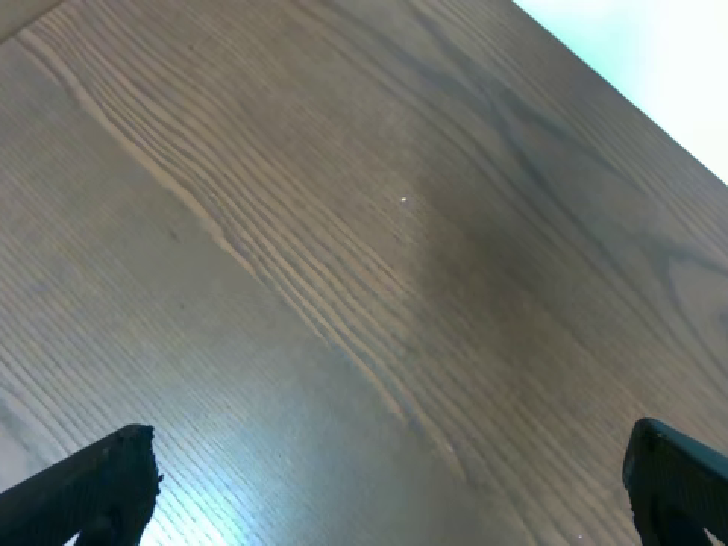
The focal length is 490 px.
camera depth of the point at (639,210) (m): 0.433
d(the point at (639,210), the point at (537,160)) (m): 0.102
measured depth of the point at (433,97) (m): 0.442
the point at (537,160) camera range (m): 0.436
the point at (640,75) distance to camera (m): 0.428
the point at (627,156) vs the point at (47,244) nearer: point at (47,244)
